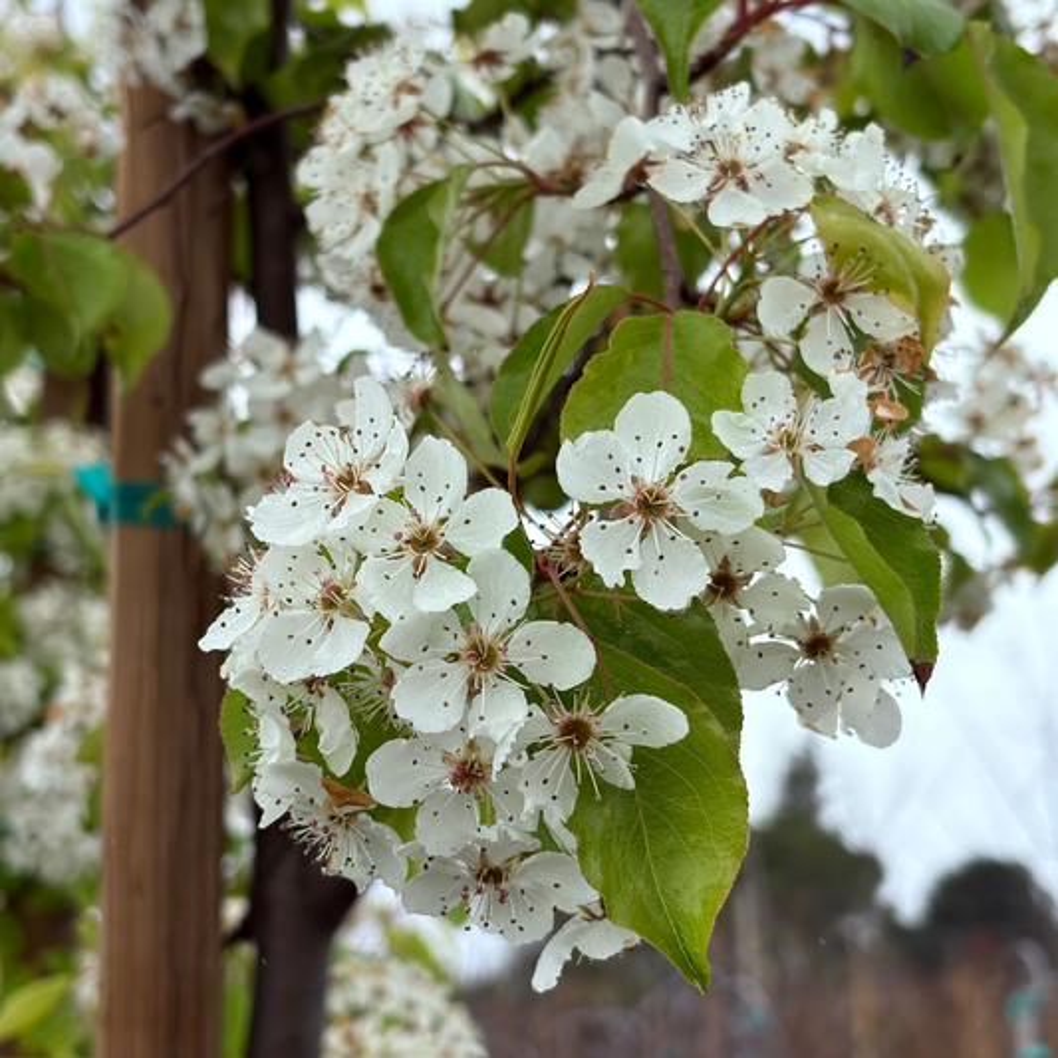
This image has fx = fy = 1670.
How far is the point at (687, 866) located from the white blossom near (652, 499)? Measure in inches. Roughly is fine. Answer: 2 inches
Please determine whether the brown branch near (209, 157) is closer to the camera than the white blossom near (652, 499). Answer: No
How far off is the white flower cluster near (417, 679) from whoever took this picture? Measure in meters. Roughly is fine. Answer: 0.20 meters
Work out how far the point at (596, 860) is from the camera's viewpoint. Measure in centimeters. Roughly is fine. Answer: 20 centimeters
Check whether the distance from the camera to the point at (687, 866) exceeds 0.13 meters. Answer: Yes
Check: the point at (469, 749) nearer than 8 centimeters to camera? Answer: No
